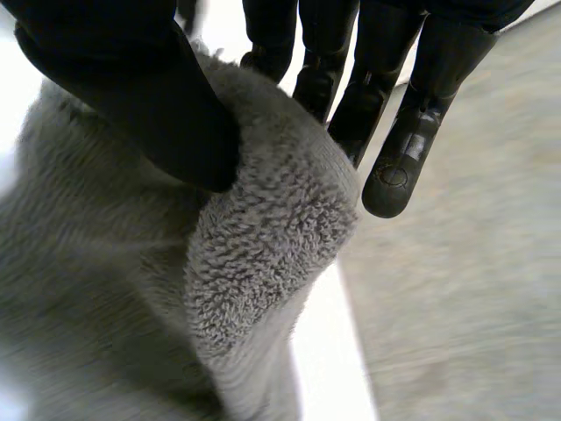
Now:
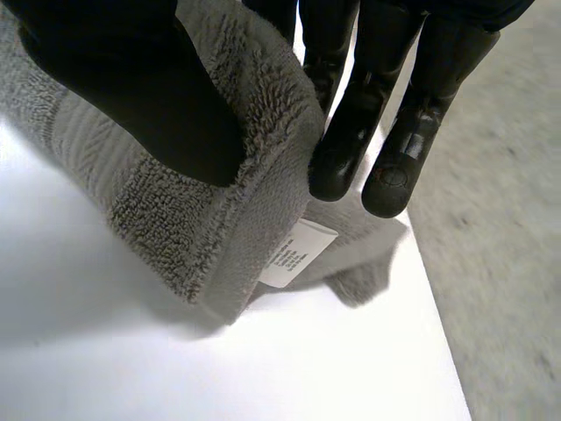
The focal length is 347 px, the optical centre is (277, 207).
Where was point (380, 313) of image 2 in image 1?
out of view
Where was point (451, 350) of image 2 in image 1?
out of view
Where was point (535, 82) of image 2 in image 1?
[530, 376]
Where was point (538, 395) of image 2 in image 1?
out of view
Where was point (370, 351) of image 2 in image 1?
out of view
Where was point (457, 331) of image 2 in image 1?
out of view
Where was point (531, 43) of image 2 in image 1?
[519, 329]
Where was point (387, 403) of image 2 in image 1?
out of view
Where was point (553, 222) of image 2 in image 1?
out of view
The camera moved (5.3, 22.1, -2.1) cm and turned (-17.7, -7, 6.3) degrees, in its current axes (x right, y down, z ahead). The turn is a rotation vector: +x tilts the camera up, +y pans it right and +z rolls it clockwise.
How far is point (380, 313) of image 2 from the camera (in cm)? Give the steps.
In image 1: out of view, so can't triangulate
Estimated depth ≈ 36.2 cm
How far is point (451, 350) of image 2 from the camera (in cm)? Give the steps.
In image 1: out of view, so can't triangulate
Estimated depth ≈ 50.2 cm
